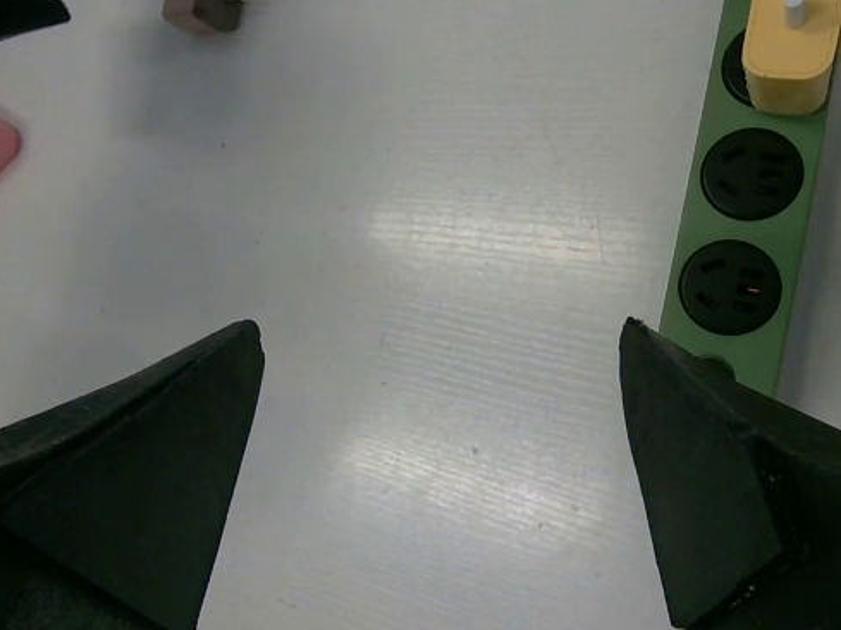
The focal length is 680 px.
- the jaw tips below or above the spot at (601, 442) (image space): above
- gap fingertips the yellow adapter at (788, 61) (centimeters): 15.3
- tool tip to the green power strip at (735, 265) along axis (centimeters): 8.1
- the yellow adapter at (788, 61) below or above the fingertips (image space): above
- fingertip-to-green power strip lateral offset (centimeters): right: 10.9
